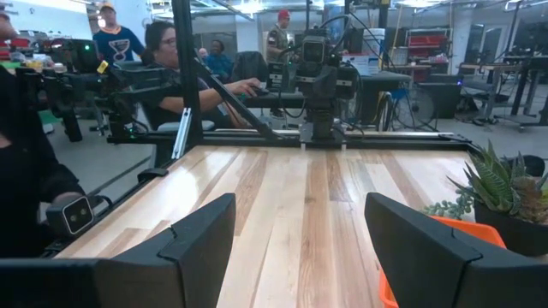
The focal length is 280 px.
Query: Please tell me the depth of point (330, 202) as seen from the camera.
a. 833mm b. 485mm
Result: b. 485mm
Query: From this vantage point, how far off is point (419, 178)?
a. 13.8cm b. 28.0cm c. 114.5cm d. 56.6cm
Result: d. 56.6cm
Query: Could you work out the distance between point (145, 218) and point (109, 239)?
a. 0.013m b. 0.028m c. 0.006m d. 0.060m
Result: d. 0.060m
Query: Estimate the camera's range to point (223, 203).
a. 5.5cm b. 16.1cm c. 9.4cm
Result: c. 9.4cm
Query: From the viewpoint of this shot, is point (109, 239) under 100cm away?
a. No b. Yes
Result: b. Yes
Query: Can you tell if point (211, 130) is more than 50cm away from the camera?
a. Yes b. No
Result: a. Yes
